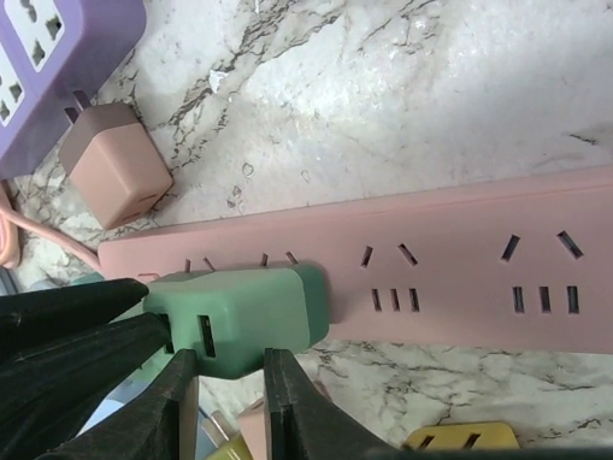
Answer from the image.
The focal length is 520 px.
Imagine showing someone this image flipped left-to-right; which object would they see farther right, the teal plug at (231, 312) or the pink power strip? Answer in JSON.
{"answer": "the teal plug"}
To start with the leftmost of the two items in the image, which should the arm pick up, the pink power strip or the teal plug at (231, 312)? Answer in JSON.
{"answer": "the teal plug"}
